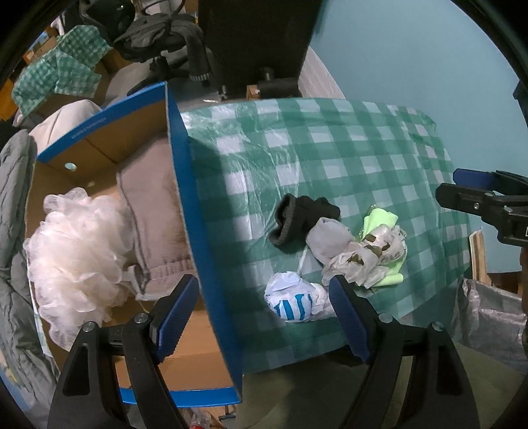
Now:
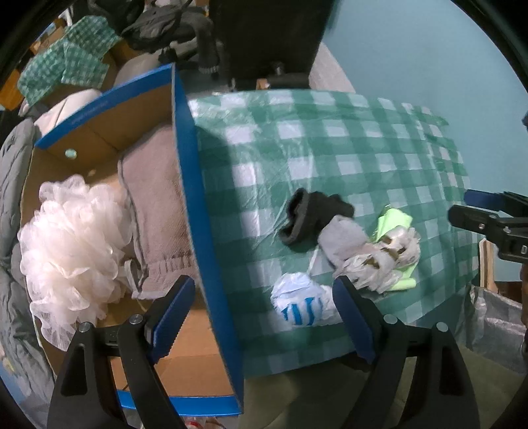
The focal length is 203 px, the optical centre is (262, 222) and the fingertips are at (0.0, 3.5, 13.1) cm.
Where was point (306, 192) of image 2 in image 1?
[292, 197]
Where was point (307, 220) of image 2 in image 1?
[294, 223]
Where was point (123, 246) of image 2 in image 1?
[126, 252]
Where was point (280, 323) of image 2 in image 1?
[274, 319]
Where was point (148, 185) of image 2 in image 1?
[146, 195]
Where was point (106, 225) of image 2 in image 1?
[110, 233]
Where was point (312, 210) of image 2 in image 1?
[299, 213]
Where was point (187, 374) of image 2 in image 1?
[190, 370]
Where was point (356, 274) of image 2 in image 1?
[342, 270]
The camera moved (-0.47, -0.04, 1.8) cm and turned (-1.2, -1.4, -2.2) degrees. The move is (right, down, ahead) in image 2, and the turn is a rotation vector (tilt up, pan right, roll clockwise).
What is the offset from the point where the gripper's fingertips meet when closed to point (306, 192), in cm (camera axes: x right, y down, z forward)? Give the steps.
Same point in image 1: (292, 197)
Lens distortion: small
With the camera's turn undone = (292, 197) rotated by (1.2, 1.4, 2.2) degrees = (298, 194)
Parallax in x = 298 − 306 = -8 px, too small to triangulate
Estimated depth ≈ 19.5 cm
Right of the camera = (x − centre x) × depth ÷ focal length = (306 − 262) × 19.5 ÷ 203 = 4.2 cm
Down from the camera = (y − centre y) × depth ÷ focal length = (192 − 222) × 19.5 ÷ 203 = -2.9 cm
Offset = (right, down, depth) − fingertips = (4.2, -2.9, 19.5) − (0.0, 3.5, 13.1) = (4.2, -6.4, 6.4) cm
Between the fingers? no
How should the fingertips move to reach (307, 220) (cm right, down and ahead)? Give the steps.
Same point in image 1: (294, 223)
Lens distortion: small
With the camera's turn undone = (294, 223) rotated by (1.2, 1.4, 2.2) degrees = (299, 220)
Parallax in x = 299 − 307 = -8 px, too small to triangulate
Estimated depth ≈ 19.2 cm
Right of the camera = (x − centre x) × depth ÷ focal length = (307 − 262) × 19.2 ÷ 203 = 4.3 cm
Down from the camera = (y − centre y) × depth ÷ focal length = (220 − 222) × 19.2 ÷ 203 = -0.2 cm
Offset = (right, down, depth) − fingertips = (4.3, -0.2, 19.2) − (0.0, 3.5, 13.1) = (4.3, -3.7, 6.1) cm
Between the fingers? no
